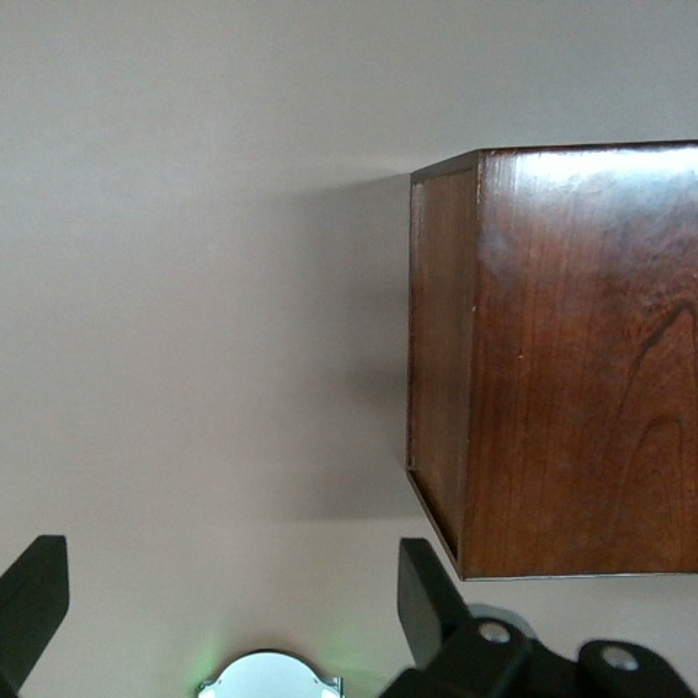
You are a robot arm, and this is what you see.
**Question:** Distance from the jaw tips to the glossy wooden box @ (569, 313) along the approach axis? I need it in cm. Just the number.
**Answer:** 26.1

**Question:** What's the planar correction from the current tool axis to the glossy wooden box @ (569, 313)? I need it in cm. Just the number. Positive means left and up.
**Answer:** (-23.5, 7.1)

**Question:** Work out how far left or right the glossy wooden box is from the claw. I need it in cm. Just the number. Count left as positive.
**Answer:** -23.5

